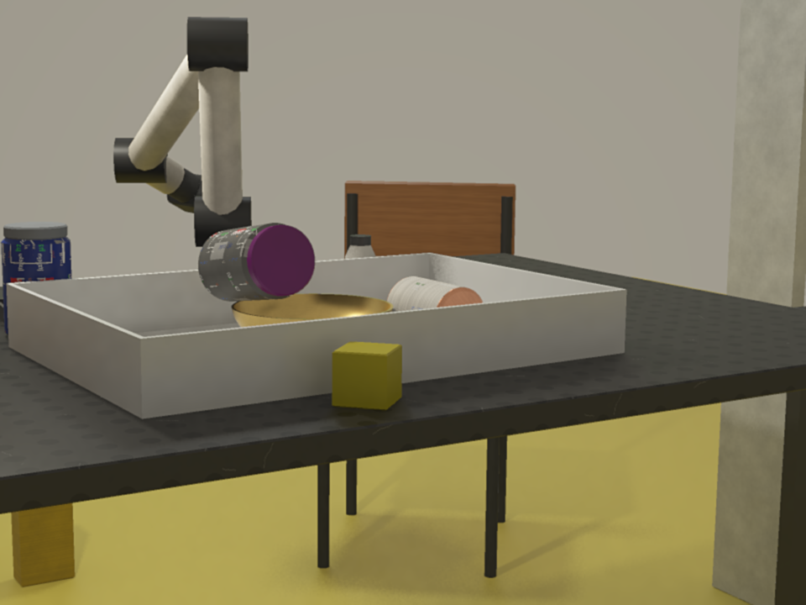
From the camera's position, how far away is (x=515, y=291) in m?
1.684

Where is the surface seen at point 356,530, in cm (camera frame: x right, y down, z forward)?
(-11.5, 56.2, 322.0)

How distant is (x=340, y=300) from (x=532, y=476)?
2180 mm

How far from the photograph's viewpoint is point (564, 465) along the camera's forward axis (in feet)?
12.490

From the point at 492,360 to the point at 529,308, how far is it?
0.239 ft

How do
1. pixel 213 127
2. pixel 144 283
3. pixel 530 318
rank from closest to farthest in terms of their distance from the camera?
1. pixel 530 318
2. pixel 144 283
3. pixel 213 127

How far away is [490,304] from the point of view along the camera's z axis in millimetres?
1411

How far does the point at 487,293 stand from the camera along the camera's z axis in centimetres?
173.5

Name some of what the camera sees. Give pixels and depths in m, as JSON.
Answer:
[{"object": "jar", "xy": [256, 263], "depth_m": 1.422}]

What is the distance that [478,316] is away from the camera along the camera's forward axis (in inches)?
55.26

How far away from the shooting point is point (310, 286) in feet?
5.709

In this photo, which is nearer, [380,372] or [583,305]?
[380,372]

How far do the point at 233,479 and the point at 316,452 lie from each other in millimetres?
2532

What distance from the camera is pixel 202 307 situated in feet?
5.435

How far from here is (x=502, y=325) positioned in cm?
142.4

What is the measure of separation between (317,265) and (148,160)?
1.577 ft

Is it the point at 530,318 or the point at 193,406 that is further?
the point at 530,318

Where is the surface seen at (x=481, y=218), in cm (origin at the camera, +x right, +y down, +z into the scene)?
(19.1, -20.6, 318.5)
